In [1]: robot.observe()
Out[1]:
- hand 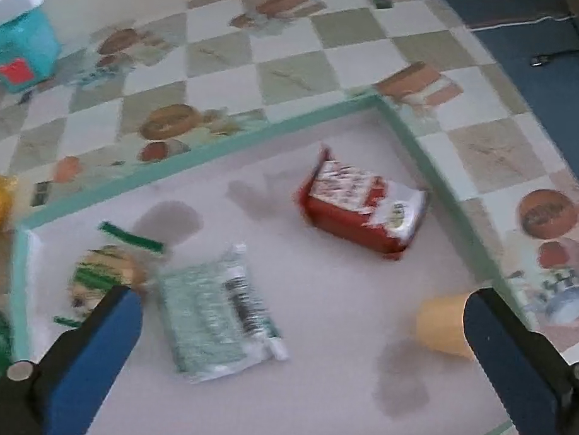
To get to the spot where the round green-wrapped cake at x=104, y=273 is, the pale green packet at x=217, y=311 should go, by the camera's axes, 3.1 inches left, 0.4 inches up and 0.9 inches forward.
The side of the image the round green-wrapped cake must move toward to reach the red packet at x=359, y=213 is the right.
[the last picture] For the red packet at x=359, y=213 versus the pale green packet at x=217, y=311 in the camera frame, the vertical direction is up.
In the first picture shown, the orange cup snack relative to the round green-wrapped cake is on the right.
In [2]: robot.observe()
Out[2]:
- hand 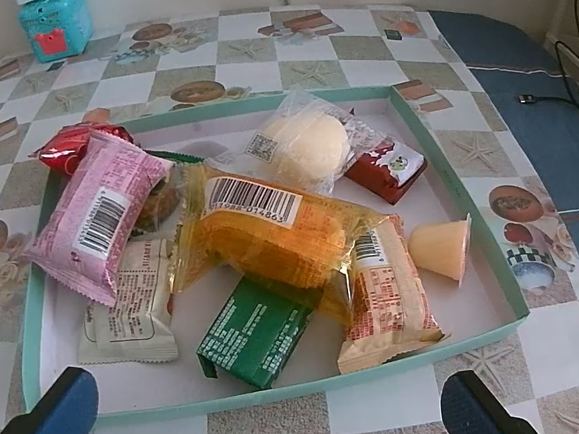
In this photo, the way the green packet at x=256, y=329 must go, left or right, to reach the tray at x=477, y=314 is right.
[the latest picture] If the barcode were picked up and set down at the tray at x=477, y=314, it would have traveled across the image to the right.
